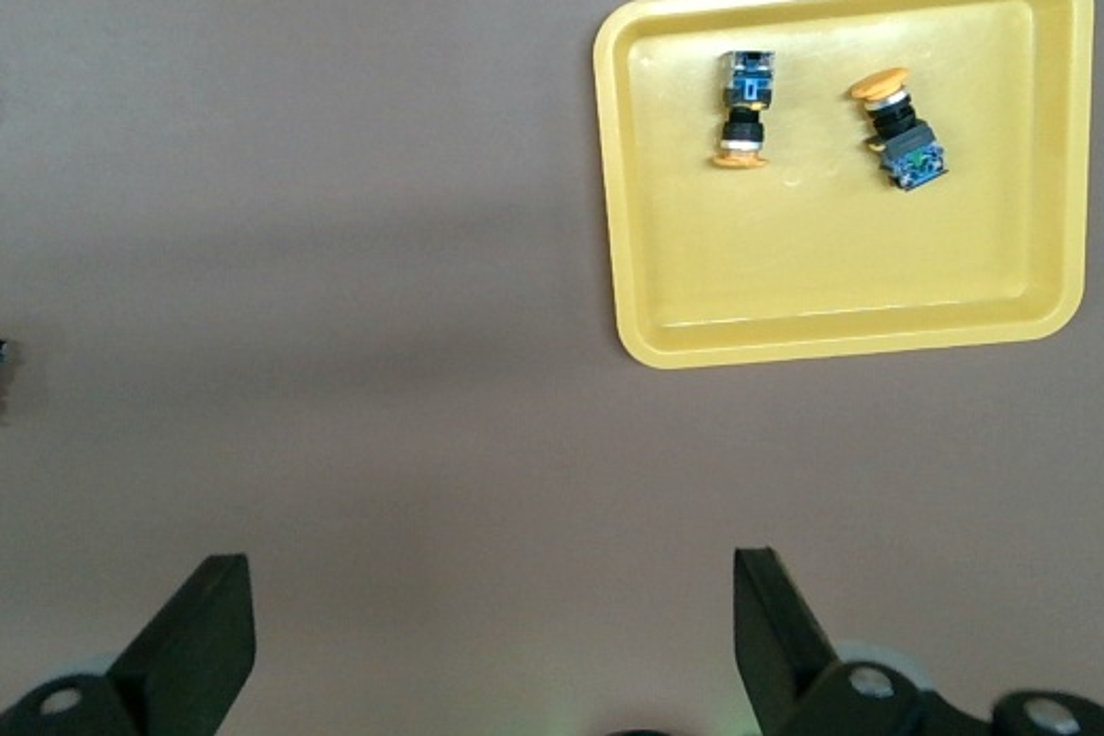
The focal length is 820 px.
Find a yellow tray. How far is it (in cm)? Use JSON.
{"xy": [967, 264], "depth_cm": 60.6}
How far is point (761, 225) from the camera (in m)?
0.608
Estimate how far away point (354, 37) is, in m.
0.595
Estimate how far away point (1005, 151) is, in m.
0.587
